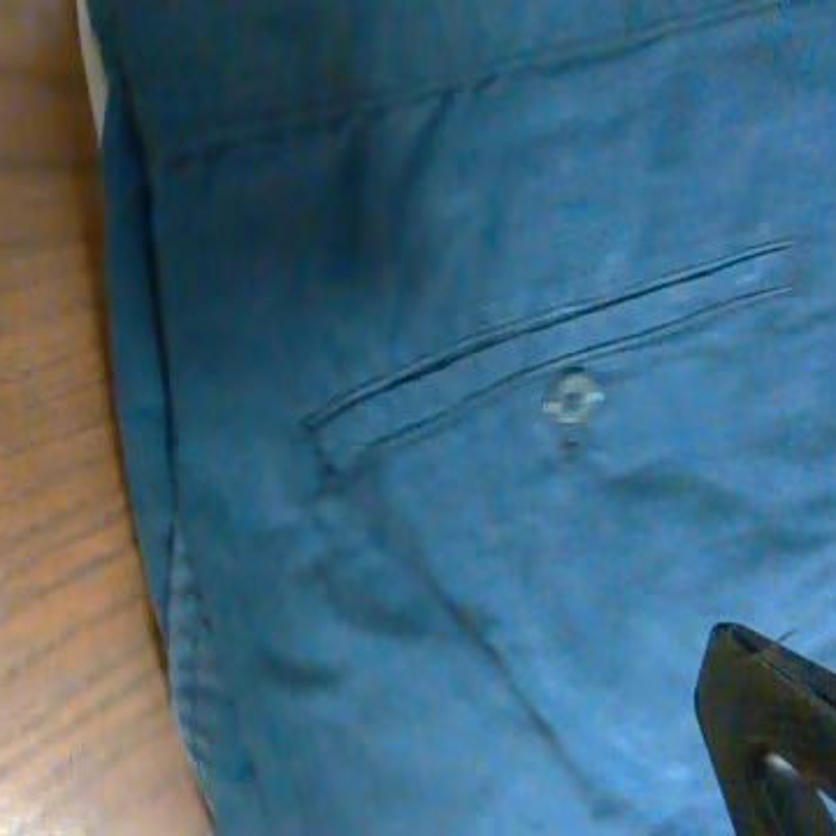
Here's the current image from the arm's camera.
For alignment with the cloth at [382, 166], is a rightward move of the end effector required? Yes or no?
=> Yes
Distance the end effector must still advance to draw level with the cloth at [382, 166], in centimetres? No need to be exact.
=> 11 centimetres
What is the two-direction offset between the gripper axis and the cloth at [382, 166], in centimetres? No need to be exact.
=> Right by 1 centimetre, then up by 5 centimetres
